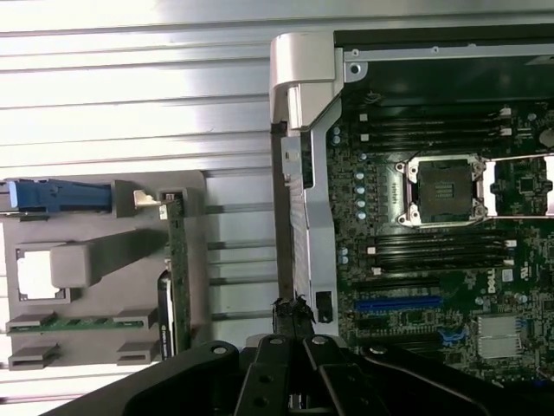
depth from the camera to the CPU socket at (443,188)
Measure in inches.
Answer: 14.1 inches
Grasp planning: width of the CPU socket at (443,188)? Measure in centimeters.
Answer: 8.2 centimeters
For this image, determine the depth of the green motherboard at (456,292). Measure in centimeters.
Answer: 36.4 centimeters
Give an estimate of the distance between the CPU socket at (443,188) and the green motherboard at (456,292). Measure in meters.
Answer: 0.113 meters
